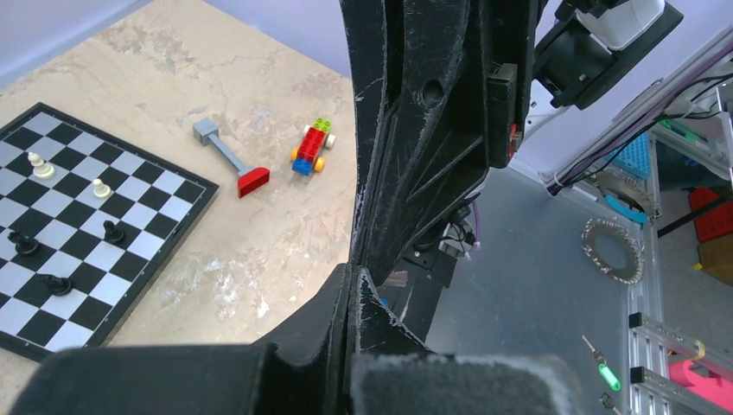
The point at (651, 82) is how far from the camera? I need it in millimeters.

662 mm

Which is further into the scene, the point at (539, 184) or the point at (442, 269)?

the point at (539, 184)

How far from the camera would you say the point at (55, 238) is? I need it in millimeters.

504 mm

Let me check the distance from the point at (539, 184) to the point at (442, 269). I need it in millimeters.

379 mm

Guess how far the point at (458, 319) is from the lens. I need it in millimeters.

646 mm

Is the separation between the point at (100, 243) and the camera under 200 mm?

nope

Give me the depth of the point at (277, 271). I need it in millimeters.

596 mm

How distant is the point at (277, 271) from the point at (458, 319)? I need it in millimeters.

320 mm

